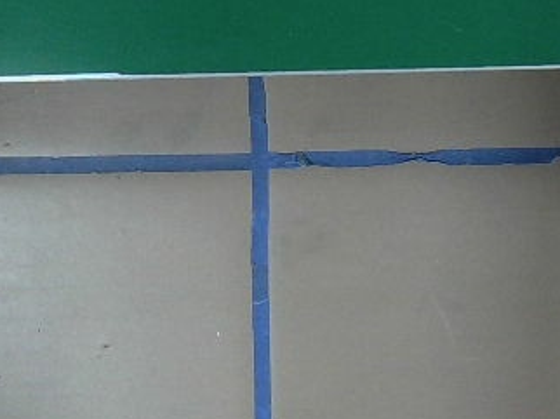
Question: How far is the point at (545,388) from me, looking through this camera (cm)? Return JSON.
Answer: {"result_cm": 50.3}

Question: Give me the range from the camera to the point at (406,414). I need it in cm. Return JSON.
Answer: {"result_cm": 50.3}

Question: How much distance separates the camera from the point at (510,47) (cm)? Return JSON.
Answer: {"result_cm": 39.8}

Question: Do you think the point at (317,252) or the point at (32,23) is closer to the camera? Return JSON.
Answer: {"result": "point at (32,23)"}

